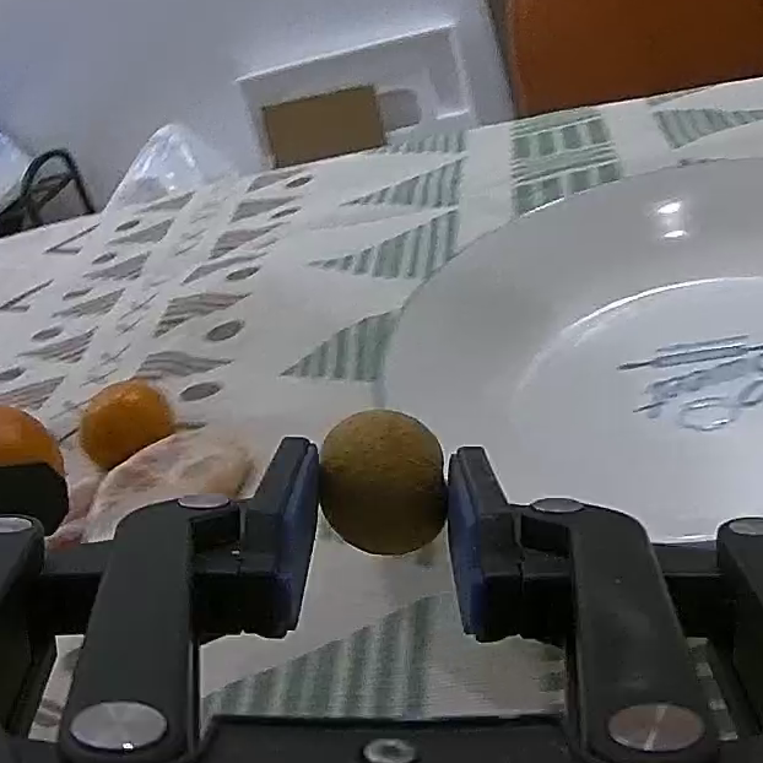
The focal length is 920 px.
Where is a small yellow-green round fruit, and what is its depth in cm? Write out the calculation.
Position in the image: (383, 480)
Endpoints: (382, 410), (382, 555)
Size in the image = 555 - 410 = 145 px
Real size ≈ 2.2 cm
Depth = focal length * real size / size in the image = 920 * 2.2 / 145 = 14.0 cm
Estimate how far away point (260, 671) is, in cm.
23.0
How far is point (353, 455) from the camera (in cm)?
13.5
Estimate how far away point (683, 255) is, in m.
0.334
